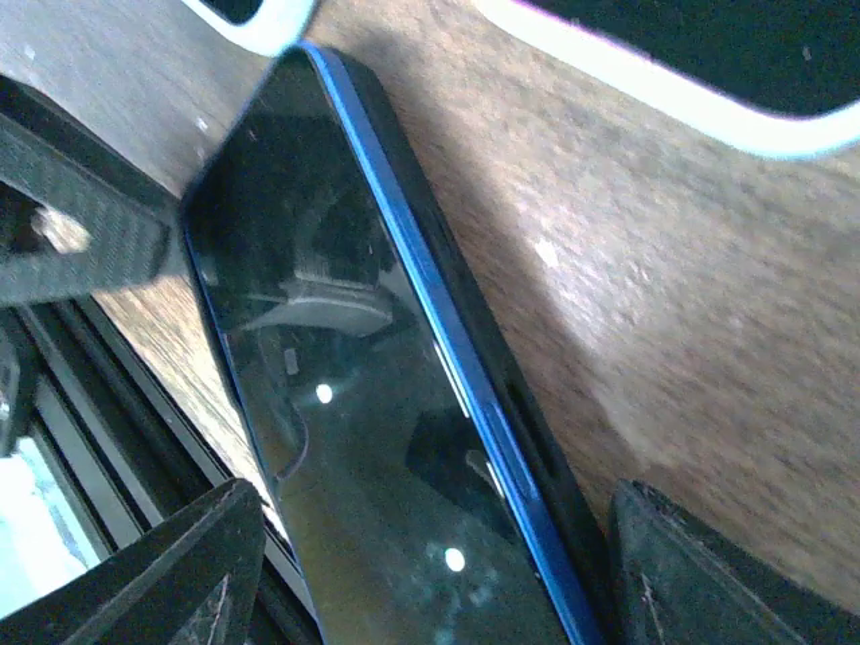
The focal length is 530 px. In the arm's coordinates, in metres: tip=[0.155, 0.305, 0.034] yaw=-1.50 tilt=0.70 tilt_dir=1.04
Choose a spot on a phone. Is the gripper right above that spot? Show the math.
Phone: pixel (440, 523)
Spot straight below the gripper: (439, 509)
Error right in the image ~ 0.000 m
Error up in the image ~ -0.003 m
Image right, in the arm's axes = (cos(yaw), sin(yaw)) = (cos(-1.50), sin(-1.50)) = (0.071, -0.997)
Image up, in the arm's axes = (-sin(yaw), cos(yaw)) = (0.997, 0.071)
Move = error right * image right + error up * image up = 0.000 * (0.071, -0.997) + (-0.003) * (0.997, 0.071) = (-0.003, 0.000) m
Target = tip + move = (0.155, 0.305) + (-0.003, 0.000) = (0.152, 0.305) m
Distance to move = sqrt((-0.003)**2 + 0.000**2) = 0.003 m
Lined up (within 0.02 m)? 0.003 < 0.02, so yes
